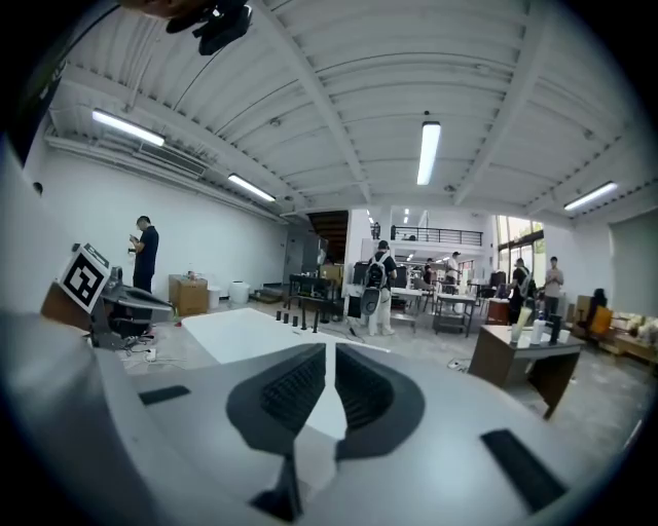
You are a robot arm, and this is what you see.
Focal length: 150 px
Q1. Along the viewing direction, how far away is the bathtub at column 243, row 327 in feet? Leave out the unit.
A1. 3.6

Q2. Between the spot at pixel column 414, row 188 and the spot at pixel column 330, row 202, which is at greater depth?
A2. spot at pixel column 330, row 202

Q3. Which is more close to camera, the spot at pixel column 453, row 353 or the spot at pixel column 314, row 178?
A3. spot at pixel column 453, row 353

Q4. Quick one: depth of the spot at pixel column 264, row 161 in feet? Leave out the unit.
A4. 7.6

